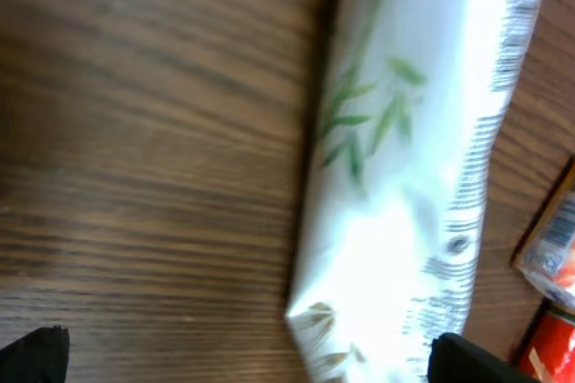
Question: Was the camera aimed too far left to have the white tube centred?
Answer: yes

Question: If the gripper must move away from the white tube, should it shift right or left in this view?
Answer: left

